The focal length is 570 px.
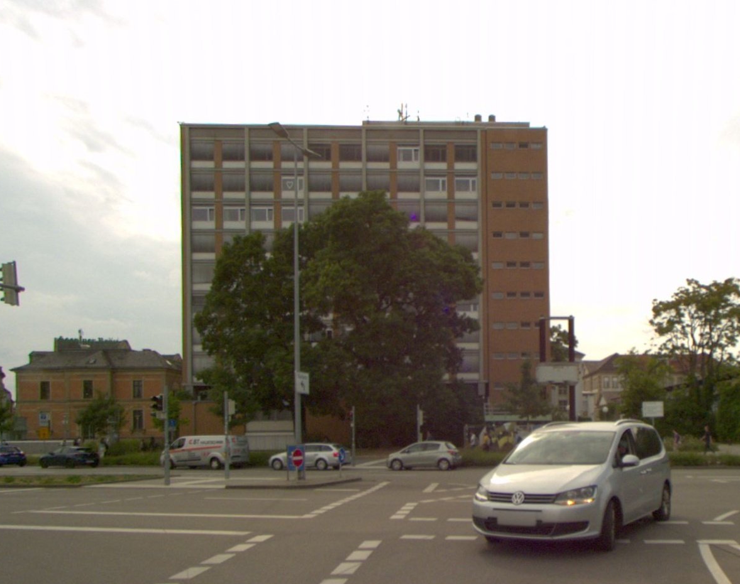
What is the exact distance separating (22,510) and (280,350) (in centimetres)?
2548

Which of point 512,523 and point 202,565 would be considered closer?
point 512,523

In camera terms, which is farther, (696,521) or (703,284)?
(703,284)

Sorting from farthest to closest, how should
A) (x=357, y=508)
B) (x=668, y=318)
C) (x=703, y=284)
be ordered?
1. (x=668, y=318)
2. (x=703, y=284)
3. (x=357, y=508)

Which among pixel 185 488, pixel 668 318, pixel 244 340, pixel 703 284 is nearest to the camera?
pixel 185 488

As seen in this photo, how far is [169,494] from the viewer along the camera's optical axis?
60.6 feet

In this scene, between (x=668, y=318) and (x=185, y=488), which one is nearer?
(x=185, y=488)

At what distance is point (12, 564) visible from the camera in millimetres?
8340

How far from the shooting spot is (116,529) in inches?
429

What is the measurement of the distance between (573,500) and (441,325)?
125ft

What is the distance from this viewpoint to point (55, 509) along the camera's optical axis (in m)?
14.8

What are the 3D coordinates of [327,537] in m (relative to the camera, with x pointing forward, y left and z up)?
(8.86, 0.69, -3.88)

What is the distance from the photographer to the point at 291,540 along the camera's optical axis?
8.73 m

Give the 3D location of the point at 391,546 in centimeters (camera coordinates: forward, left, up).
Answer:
(793, -28, -367)

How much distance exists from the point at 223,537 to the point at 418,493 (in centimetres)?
782

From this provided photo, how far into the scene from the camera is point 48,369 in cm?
8760

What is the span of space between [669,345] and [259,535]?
54295 millimetres

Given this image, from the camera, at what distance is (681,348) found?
56322 mm

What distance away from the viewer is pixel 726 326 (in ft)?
177

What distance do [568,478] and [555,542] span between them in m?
0.95

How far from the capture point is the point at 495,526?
6.05 m

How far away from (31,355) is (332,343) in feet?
220

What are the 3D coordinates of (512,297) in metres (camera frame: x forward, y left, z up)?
(68.04, -17.08, -0.48)
